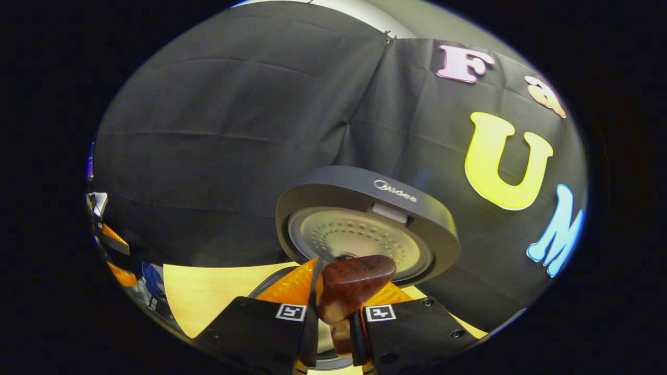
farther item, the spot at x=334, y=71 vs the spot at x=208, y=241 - The spot at x=208, y=241.
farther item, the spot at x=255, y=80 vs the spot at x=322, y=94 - The spot at x=322, y=94.
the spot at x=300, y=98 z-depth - 61 cm.
